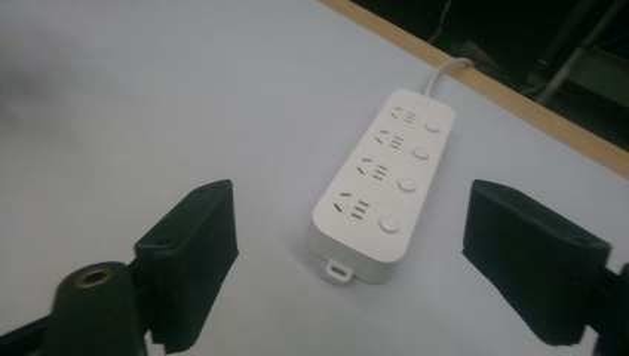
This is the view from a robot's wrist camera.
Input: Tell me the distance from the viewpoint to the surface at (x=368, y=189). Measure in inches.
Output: The camera is 9.4 in from the surface at (x=368, y=189).
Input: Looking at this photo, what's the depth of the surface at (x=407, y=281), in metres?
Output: 0.230 m, roughly.
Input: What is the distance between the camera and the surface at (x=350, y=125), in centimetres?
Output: I'd say 33.5 cm.
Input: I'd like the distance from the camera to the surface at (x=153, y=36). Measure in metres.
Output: Roughly 0.394 m from the viewpoint.
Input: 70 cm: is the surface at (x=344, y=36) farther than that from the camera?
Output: no
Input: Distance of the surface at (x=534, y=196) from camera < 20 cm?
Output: no
